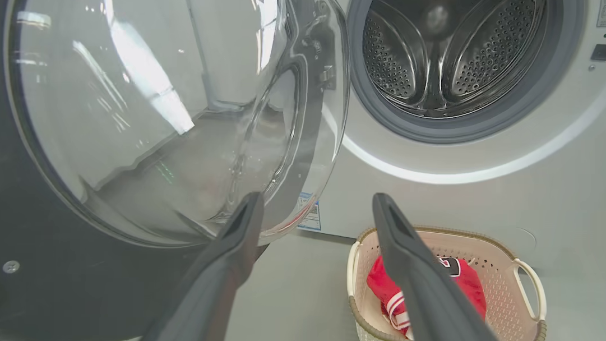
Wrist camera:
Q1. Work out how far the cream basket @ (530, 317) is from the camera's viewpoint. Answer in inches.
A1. 14.7 in

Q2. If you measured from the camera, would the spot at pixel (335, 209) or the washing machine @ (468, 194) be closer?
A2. the washing machine @ (468, 194)

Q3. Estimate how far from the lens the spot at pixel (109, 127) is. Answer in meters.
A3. 0.168 m

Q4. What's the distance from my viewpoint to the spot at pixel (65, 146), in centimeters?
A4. 15.4 cm

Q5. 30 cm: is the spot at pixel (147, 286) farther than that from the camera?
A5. no

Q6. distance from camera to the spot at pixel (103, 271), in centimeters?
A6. 19.6 cm

